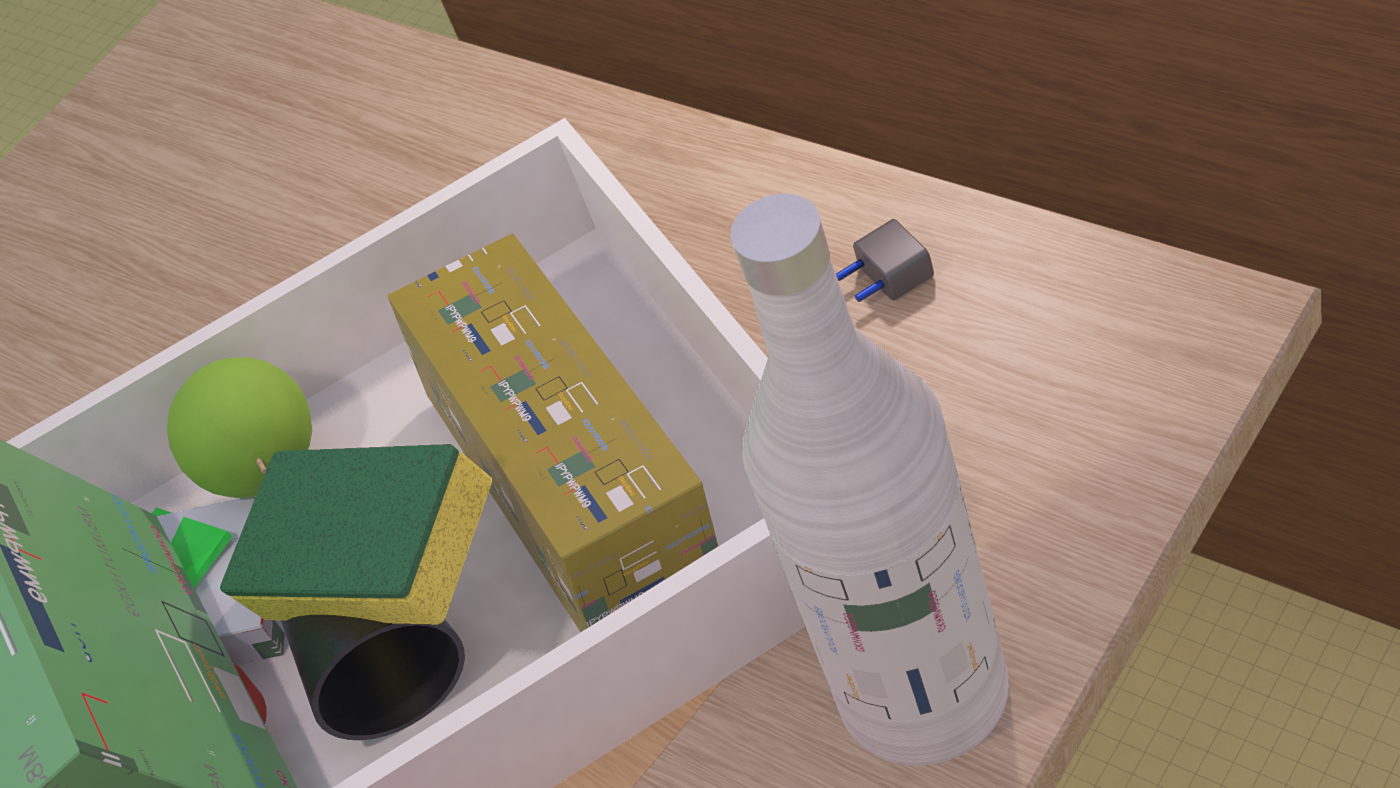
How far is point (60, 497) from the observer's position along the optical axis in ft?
3.012

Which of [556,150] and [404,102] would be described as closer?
[556,150]

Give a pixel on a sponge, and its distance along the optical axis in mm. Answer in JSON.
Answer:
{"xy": [358, 533], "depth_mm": 886}

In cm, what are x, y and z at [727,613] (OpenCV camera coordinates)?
(1.2, 9.6, 88.9)

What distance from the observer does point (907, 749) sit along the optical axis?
2.816 ft

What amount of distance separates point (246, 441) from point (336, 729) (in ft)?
0.509

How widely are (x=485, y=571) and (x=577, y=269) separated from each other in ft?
0.638

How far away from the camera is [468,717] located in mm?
849

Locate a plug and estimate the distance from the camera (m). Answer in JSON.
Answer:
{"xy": [890, 261], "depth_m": 1.023}

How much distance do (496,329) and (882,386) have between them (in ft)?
1.009

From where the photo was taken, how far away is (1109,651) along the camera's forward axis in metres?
0.881

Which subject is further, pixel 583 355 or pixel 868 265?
pixel 868 265

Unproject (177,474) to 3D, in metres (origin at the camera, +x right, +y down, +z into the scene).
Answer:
(-0.278, 0.043, 1.077)

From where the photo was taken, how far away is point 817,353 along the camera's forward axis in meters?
0.691

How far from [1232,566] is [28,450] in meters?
0.946

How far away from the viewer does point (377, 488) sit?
35.24 inches

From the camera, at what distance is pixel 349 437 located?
1064 mm

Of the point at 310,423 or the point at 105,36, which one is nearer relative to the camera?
the point at 310,423

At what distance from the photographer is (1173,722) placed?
59.63 inches
